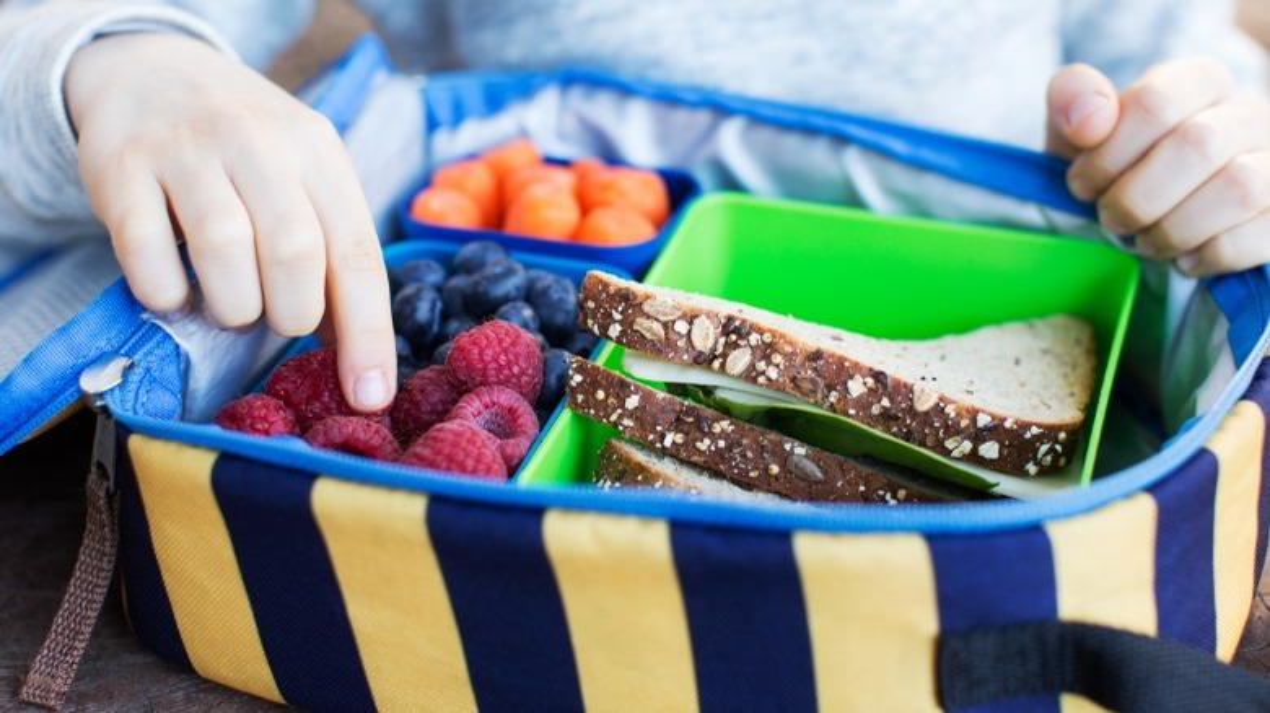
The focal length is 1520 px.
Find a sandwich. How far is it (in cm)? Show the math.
Position in the image: (832, 383)
Edges: (573, 368), (1081, 422)
Apparent size = √((1081 - 573)² + (422 - 368)²) = 511 px
Actual size ≈ 11.0 cm
Distance = focal length × actual size / apparent size = 1520 × 11.0 / 511 = 32.7 cm
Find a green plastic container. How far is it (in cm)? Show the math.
Position in the image: (870, 292)
Edges: (596, 355), (1134, 262)
Apparent size = √((1134 - 596)² + (355 - 262)²) = 546 px
Actual size ≈ 14.2 cm
Distance = focal length × actual size / apparent size = 1520 × 14.2 / 546 = 39.5 cm
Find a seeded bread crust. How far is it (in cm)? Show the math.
Position in the image: (857, 378)
Edges: (578, 305), (1081, 417)
Apparent size = √((1081 - 578)² + (417 - 305)²) = 515 px
Actual size ≈ 11.1 cm
Distance = focal length × actual size / apparent size = 1520 × 11.1 / 515 = 32.8 cm
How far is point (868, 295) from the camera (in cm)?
40.3
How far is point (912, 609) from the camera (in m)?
0.249
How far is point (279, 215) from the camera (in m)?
0.292
